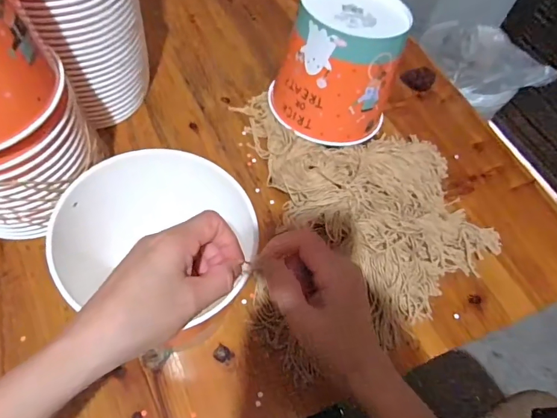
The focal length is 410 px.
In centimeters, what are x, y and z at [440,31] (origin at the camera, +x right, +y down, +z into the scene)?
(45.7, -50.0, 124.5)

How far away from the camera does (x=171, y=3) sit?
0.69 metres

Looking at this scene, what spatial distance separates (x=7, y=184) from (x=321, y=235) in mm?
311

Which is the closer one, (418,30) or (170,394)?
(170,394)

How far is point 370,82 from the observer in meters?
0.50

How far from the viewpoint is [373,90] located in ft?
1.66

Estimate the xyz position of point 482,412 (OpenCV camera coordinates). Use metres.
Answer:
(0.353, 0.355, 0.708)

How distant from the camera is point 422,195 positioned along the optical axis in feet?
1.69

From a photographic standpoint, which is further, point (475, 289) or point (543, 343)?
point (543, 343)

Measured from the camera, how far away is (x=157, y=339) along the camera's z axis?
0.24 meters

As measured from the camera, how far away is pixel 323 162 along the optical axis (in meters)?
0.49

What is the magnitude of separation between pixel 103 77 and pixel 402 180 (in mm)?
378

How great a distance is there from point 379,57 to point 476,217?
9.09 inches

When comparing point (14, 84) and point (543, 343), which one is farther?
point (543, 343)

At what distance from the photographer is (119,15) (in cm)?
47.2

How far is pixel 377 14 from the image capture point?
0.51 m

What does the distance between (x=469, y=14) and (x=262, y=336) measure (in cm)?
117.9

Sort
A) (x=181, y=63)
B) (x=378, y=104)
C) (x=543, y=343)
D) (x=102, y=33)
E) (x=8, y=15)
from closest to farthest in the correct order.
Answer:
(x=8, y=15)
(x=102, y=33)
(x=378, y=104)
(x=181, y=63)
(x=543, y=343)

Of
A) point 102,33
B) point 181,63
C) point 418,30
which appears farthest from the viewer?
point 418,30

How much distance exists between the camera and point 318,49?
47.7cm

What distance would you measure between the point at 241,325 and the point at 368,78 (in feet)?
1.03

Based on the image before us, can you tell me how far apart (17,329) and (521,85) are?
1.31 meters

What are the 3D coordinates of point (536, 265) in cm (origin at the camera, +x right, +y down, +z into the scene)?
(30.9, 7.0, 50.7)
